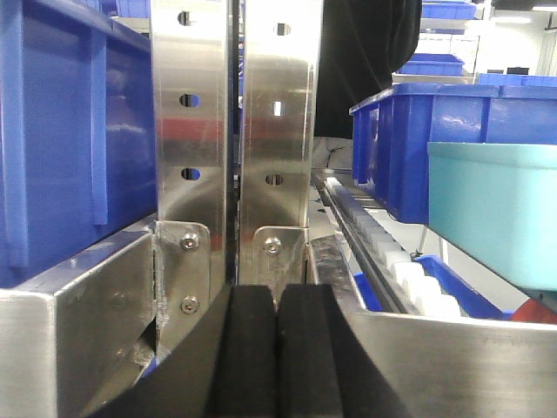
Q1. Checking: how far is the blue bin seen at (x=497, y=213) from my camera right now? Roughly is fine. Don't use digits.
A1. Fourteen inches

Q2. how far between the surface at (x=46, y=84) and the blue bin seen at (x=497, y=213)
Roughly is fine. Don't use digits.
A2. Thirteen inches

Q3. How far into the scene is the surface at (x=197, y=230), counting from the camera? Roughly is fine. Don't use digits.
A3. Twelve inches

